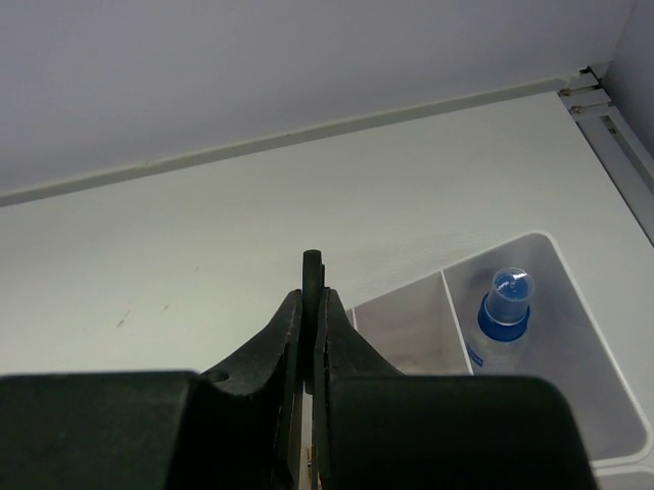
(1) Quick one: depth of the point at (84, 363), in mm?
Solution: Estimated at 353 mm.
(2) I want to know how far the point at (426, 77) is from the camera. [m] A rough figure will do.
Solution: About 0.45 m.
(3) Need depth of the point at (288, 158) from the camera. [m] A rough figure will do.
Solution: Close to 0.44 m.
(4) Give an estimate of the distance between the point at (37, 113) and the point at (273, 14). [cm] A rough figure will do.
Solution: Somewhere around 29 cm.
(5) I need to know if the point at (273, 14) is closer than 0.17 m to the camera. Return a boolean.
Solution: False
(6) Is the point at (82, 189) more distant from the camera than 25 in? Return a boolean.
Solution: False
